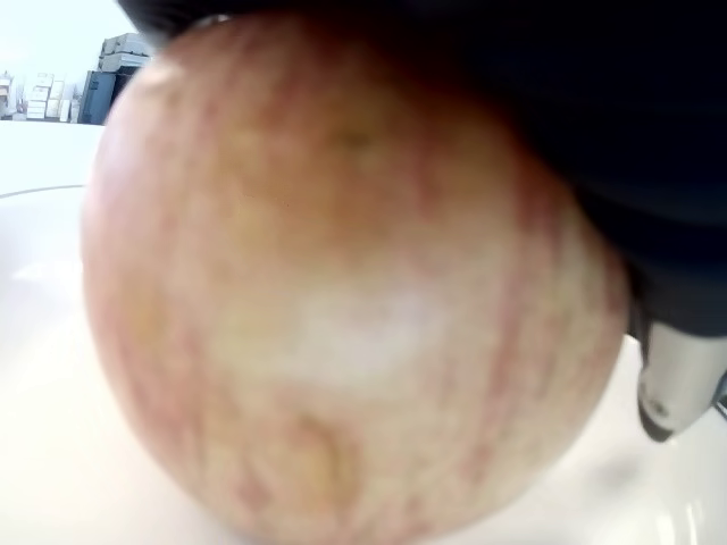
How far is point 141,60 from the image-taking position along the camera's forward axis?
3.820m

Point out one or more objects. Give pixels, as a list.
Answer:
- apple [342,295]
- plate [46,455]
